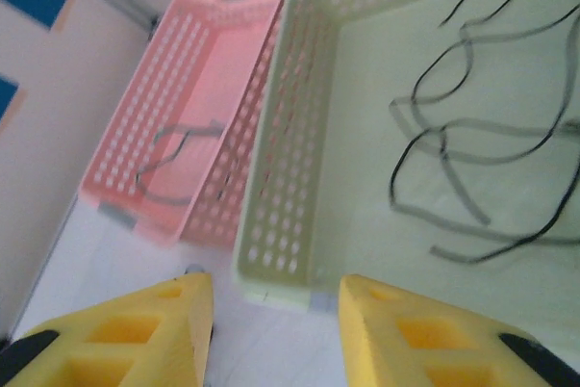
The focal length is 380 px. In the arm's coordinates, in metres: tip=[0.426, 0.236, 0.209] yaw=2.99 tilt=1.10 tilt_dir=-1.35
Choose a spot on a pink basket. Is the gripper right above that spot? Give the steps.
Pink basket: pixel (168, 170)
Spot straight below the gripper: (456, 338)
Offset right in the image ~ -0.298 m
Offset up in the image ~ 0.201 m
Image right, in the arm's axes = (cos(yaw), sin(yaw)) = (cos(2.99), sin(2.99)) = (-0.989, 0.151)
Image up, in the arm's axes = (-sin(yaw), cos(yaw)) = (-0.151, -0.989)
Move = offset right * image right + offset up * image up = -0.298 * (-0.989, 0.151) + 0.201 * (-0.151, -0.989) = (0.264, -0.244) m
Goal = tip + move = (0.426, 0.236) + (0.264, -0.244) = (0.690, -0.008) m
Distance to move = sqrt(0.264**2 + (-0.244)**2) = 0.359 m
Lined up (within 0.02 m)? 0.359 >= 0.02, so no
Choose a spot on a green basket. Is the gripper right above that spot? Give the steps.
Green basket: pixel (363, 15)
Spot straight below the gripper: (456, 338)
Offset right in the image ~ -0.021 m
Offset up in the image ~ 0.288 m
Image right, in the arm's axes = (cos(yaw), sin(yaw)) = (cos(2.99), sin(2.99)) = (-0.989, 0.151)
Image up, in the arm's axes = (-sin(yaw), cos(yaw)) = (-0.151, -0.989)
Move = offset right * image right + offset up * image up = -0.021 * (-0.989, 0.151) + 0.288 * (-0.151, -0.989) = (-0.023, -0.288) m
Goal = tip + move = (0.426, 0.236) + (-0.023, -0.288) = (0.403, -0.052) m
Distance to move = sqrt((-0.023)**2 + (-0.288)**2) = 0.289 m
Lined up (within 0.02 m)? 0.289 >= 0.02, so no
